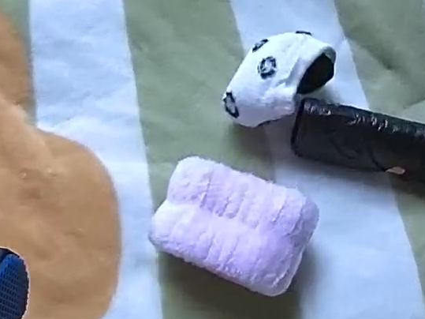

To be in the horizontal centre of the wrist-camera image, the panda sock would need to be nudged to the left.
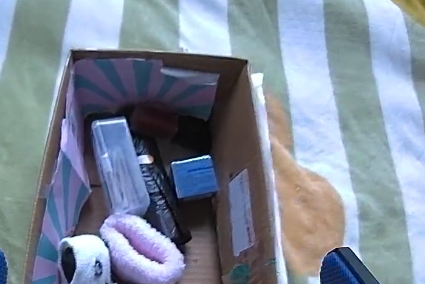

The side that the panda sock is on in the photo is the left.
